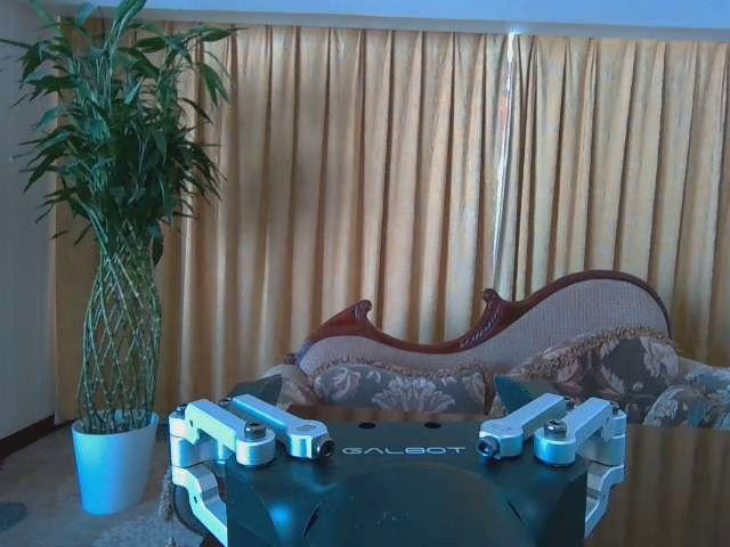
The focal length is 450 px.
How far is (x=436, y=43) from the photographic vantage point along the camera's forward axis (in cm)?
248.4

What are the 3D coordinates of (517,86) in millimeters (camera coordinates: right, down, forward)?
(839, -1078, 2487)

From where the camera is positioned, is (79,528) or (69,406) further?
(69,406)

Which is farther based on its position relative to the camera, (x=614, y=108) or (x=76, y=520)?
(x=614, y=108)

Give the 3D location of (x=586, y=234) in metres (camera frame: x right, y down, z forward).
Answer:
(1.255, -0.259, 2.549)

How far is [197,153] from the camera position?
1984 millimetres

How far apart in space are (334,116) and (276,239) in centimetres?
76.4

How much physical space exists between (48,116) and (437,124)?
1.803 metres

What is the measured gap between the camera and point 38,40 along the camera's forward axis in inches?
92.31

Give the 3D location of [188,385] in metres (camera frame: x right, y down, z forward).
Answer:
(-1.013, 0.606, 2.552)

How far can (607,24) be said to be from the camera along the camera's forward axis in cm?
219.0

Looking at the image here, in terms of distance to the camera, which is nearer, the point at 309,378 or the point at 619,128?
the point at 309,378

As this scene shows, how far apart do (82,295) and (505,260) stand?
2.396 meters

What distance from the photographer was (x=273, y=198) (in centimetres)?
253.5

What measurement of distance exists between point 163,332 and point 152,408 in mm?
659

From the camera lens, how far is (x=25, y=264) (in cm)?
235.9

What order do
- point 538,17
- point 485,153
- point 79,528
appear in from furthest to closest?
1. point 485,153
2. point 538,17
3. point 79,528

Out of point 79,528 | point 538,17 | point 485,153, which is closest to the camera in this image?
point 79,528

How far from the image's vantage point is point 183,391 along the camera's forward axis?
255.0cm

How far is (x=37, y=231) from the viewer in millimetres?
2425

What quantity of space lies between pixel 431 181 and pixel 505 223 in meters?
0.477

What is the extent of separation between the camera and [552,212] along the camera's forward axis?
2.550 metres

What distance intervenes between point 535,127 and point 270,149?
58.73 inches
